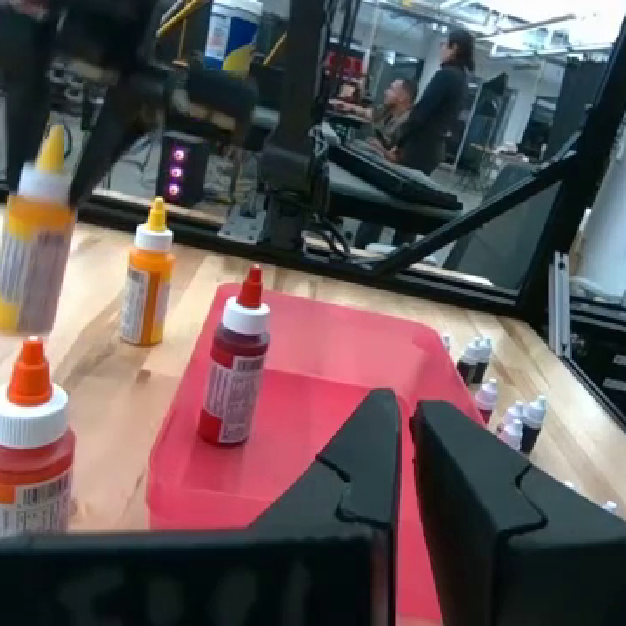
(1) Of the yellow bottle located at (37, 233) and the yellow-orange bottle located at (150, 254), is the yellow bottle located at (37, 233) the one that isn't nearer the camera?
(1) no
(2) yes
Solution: (1)
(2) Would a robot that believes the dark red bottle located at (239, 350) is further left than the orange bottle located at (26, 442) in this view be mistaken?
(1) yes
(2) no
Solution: (1)
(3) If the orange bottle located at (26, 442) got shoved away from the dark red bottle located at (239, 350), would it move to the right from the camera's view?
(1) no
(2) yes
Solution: (1)
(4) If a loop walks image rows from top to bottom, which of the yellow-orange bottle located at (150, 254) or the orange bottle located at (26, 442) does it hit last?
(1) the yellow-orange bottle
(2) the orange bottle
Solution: (2)
